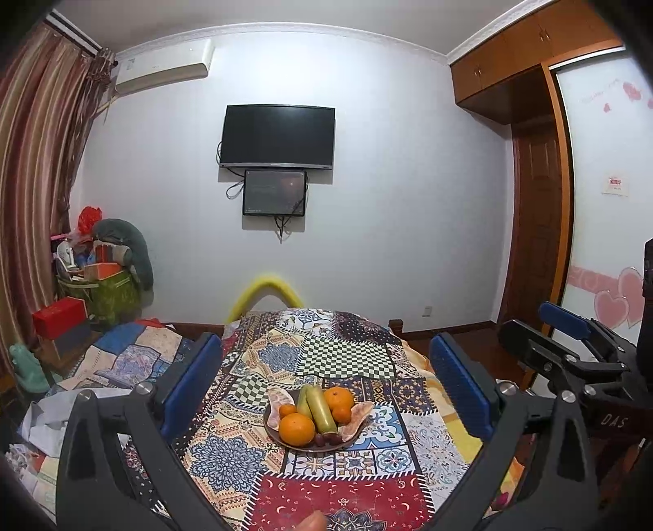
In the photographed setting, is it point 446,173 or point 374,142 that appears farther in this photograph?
point 446,173

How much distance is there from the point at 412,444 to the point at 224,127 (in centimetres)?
174.6

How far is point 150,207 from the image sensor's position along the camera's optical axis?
4.604 ft

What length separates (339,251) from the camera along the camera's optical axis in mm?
1698

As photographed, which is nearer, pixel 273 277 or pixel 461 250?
pixel 273 277

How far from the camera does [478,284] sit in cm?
198.5

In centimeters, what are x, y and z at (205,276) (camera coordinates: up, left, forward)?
(-7.5, 82.3, 157.1)

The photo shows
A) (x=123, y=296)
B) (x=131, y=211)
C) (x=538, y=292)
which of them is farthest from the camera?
(x=538, y=292)

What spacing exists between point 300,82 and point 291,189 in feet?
2.625

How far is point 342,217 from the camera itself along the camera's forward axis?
1652 mm

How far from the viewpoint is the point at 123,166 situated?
129.4 centimetres

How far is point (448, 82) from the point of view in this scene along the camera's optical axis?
154.9 centimetres

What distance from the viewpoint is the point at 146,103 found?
1223 mm

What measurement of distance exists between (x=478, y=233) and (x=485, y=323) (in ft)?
3.023

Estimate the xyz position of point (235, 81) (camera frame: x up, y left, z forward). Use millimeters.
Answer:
(1284, 640, 1324)

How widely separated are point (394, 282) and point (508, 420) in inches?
72.02

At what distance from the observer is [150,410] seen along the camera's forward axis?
2.20 inches

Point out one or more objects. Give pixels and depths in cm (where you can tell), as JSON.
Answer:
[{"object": "cluttered bed", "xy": [81, 375]}, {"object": "patchwork cloth", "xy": [229, 454], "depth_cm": 30.6}, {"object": "yellow-green long fruit", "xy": [322, 408], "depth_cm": 41.0}, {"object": "wooden wardrobe", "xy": [538, 203], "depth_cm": 148.4}]
